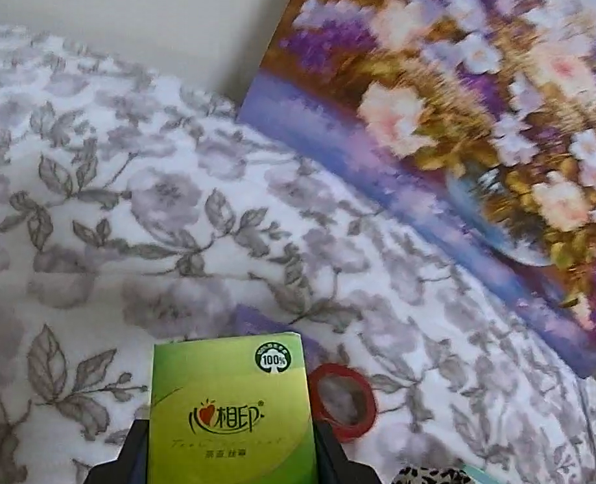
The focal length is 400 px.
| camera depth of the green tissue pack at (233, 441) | 0.10 m |
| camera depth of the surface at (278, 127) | 0.43 m |
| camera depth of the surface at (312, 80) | 0.40 m |
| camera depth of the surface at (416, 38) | 0.35 m |
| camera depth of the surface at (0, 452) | 0.15 m |
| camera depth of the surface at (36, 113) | 0.33 m |
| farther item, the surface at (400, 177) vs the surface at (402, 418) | the surface at (400, 177) |
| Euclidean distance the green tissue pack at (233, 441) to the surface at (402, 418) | 0.22 m |
